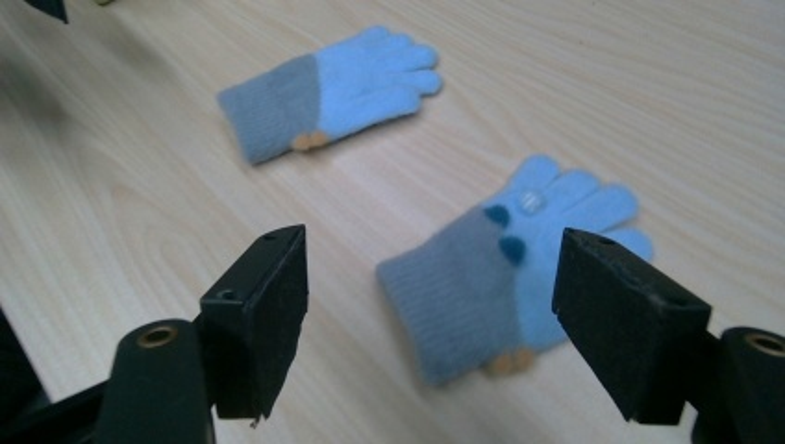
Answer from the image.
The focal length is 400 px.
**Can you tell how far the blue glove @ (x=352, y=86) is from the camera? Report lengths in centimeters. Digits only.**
24.3

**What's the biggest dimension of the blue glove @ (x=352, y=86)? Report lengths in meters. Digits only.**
0.137

